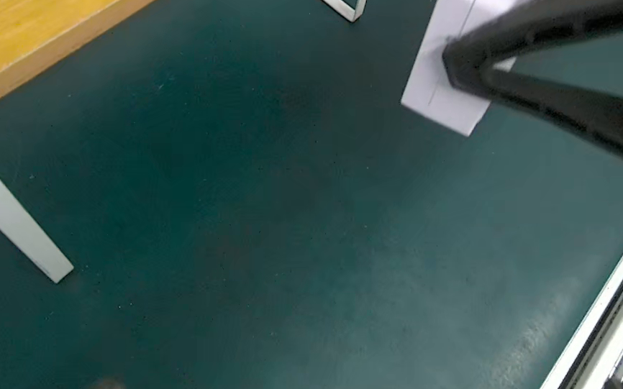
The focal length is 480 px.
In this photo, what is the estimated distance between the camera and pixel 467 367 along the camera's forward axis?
31.6 cm

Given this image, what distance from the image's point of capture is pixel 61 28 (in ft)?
0.622

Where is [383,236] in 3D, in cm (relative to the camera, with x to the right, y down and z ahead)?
(5.3, 2.7, 34.3)

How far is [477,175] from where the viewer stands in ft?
1.203

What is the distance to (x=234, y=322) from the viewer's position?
314mm

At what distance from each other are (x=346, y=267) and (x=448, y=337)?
0.080m

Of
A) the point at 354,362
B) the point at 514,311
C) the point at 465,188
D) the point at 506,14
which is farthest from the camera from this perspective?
the point at 465,188

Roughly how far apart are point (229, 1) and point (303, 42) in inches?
2.77

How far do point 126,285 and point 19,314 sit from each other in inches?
2.18

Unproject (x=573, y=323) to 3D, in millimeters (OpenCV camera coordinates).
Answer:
(187, 86, 333)

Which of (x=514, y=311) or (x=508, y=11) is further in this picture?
(x=514, y=311)

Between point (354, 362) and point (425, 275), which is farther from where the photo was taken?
point (425, 275)

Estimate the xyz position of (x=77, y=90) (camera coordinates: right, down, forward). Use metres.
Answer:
(-0.161, -0.070, 0.358)

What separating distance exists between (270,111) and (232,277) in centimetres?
11.9

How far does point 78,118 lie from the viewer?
0.351m

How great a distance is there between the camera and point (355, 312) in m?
0.322

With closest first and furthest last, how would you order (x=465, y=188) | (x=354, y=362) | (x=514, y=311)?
(x=354, y=362) → (x=514, y=311) → (x=465, y=188)

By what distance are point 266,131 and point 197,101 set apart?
0.055 metres

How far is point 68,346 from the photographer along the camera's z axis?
0.988ft

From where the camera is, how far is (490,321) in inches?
12.92

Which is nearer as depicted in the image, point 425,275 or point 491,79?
point 491,79

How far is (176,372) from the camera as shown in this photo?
30.1 centimetres
